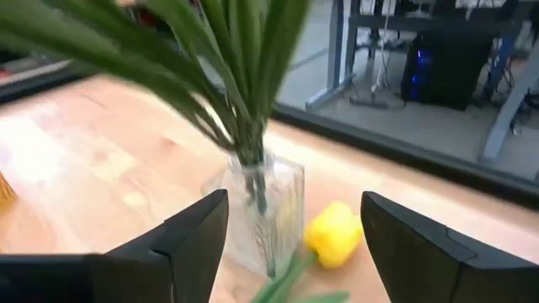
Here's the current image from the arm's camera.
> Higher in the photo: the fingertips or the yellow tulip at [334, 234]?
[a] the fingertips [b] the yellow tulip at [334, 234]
[a]
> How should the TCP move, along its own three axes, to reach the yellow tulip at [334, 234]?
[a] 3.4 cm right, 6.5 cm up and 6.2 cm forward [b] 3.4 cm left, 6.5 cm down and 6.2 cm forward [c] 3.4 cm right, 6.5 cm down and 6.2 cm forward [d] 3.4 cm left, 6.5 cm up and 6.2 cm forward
[c]
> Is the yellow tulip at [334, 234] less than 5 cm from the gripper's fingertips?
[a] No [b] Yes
[a]
